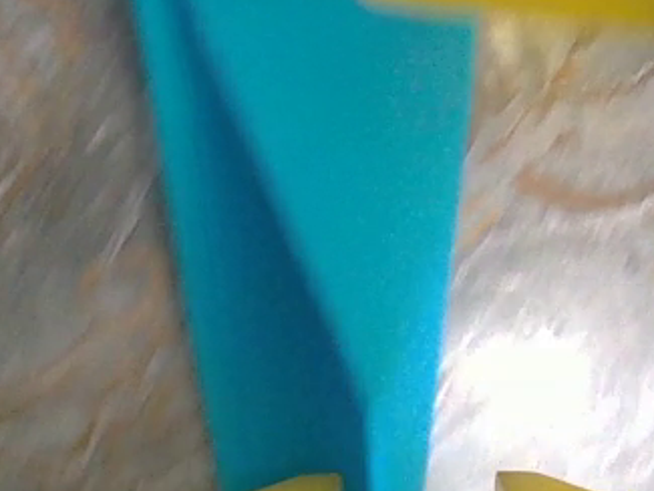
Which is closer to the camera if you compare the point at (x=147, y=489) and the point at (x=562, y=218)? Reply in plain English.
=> The closer one is the point at (x=147, y=489).
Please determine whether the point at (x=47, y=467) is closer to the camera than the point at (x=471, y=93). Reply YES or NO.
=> YES
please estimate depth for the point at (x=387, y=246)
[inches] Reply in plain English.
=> 3.9 in.
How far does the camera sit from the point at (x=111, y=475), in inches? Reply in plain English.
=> Estimated at 3.4 in.
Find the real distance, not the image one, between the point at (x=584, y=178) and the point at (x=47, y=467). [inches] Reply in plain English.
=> About 3.1 in, straight-line.
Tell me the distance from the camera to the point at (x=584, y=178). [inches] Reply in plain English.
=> Estimated at 4.5 in.
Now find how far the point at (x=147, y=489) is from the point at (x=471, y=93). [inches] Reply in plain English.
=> roughly 2.5 in
